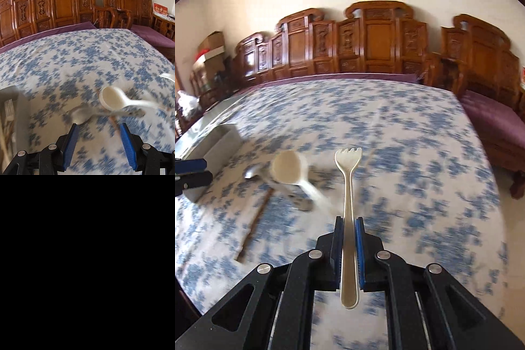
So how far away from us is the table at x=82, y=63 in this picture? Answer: 35.0 cm
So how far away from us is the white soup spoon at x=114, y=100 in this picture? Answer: 22.3 cm
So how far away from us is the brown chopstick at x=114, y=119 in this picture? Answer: 21.2 cm
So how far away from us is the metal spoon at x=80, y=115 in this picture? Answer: 22.4 cm
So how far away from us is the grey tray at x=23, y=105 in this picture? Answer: 21.2 cm
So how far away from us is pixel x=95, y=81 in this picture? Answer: 29.2 cm
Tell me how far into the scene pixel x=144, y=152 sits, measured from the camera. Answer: 5.9 cm
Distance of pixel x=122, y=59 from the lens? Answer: 36.4 cm
